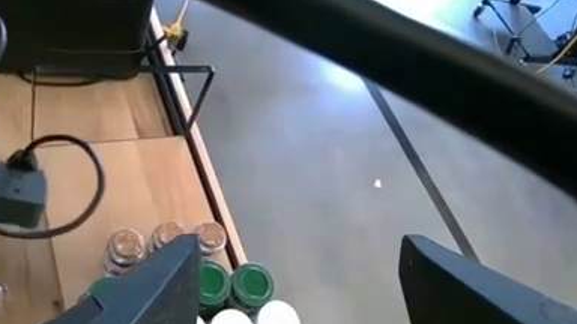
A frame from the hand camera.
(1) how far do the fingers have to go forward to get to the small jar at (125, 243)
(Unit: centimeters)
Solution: 34.9 centimeters
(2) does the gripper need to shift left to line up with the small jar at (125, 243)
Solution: yes
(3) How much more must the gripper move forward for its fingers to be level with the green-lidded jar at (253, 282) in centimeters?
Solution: 31.5 centimeters
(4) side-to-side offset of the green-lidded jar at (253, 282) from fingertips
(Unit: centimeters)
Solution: left 1.5 centimeters
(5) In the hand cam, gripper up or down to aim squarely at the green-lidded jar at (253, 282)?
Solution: down
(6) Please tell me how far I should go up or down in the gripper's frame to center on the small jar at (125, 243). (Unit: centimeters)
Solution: down 19.1 centimeters
